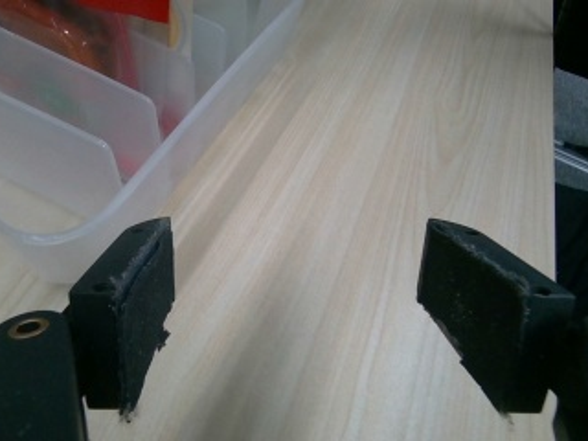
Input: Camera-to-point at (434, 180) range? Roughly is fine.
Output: about 24 centimetres
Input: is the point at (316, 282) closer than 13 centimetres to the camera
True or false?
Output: false
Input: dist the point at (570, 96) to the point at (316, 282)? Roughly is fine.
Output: about 172 centimetres
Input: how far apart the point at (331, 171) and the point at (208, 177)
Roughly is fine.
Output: about 7 centimetres
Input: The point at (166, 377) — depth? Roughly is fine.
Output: about 15 centimetres
